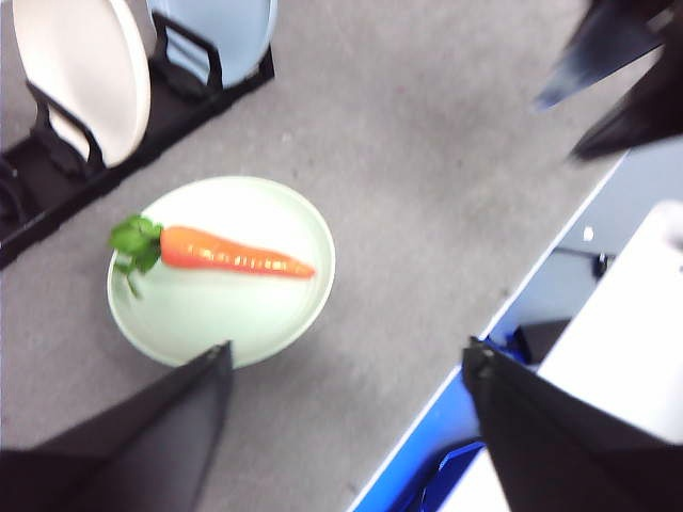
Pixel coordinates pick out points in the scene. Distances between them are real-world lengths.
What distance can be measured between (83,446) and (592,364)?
416mm

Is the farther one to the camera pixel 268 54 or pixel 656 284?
pixel 268 54

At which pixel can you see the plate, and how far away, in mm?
(215, 314), 437 mm

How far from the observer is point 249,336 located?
16.66 inches

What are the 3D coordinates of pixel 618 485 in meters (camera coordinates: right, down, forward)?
(0.039, 0.033, 0.070)

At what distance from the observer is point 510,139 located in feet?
1.83

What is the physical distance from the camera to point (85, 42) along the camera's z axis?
1.564 ft

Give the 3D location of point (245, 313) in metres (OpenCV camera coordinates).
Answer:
(-0.093, 0.051, 0.437)

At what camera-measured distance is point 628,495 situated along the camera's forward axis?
6.8cm

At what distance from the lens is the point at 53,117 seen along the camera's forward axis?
531 millimetres

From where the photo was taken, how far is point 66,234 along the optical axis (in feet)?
1.58

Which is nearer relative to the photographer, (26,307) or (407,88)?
(26,307)

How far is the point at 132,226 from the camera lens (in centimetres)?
44.5

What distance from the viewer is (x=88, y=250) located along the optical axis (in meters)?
0.47

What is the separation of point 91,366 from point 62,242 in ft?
0.45

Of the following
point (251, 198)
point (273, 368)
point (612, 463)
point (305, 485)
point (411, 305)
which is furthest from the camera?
point (251, 198)

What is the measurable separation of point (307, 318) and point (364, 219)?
0.13 metres

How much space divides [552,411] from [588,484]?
1.5 centimetres
